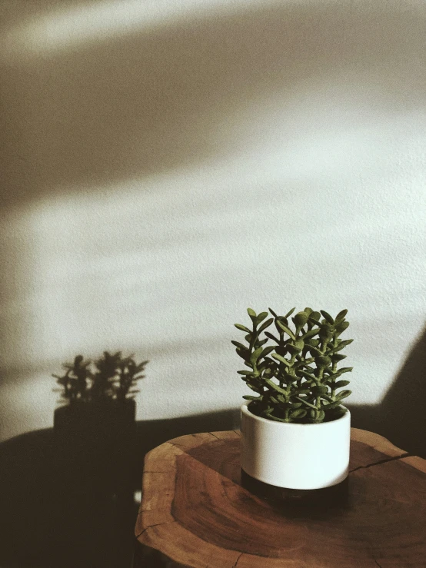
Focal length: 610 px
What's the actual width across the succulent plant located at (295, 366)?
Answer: It's about 0.136 metres across.
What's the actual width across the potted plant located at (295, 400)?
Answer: It's about 0.122 metres across.
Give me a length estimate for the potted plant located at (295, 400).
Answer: About 0.202 metres, I think.
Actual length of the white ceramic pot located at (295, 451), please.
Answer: 0.116 metres.
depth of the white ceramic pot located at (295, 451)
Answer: Approximately 0.656 metres.
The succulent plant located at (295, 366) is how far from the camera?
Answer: Maybe 0.693 metres.
